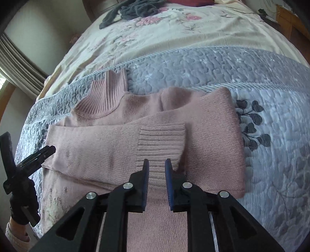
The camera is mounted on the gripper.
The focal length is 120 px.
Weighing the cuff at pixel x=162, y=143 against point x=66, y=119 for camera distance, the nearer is the cuff at pixel x=162, y=143.
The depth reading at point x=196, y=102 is 7 inches.
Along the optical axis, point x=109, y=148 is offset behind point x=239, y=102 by 2 inches.
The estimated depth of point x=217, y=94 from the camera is 6 inches.
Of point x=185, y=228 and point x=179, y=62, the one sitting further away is point x=179, y=62.
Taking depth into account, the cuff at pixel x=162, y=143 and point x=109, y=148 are 4 inches apart.
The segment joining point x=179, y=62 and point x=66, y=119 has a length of 15 inches.
